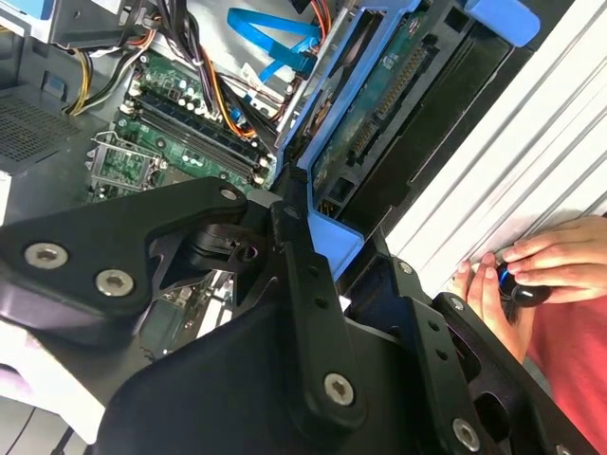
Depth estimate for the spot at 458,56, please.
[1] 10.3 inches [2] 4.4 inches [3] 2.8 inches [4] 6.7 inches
[2] 4.4 inches
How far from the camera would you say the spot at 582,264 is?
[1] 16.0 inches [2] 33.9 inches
[1] 16.0 inches
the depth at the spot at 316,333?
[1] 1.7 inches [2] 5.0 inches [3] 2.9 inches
[3] 2.9 inches
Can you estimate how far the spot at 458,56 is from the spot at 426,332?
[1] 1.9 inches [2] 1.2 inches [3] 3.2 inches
[3] 3.2 inches
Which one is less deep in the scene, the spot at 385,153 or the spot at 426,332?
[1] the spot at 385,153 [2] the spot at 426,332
[2] the spot at 426,332
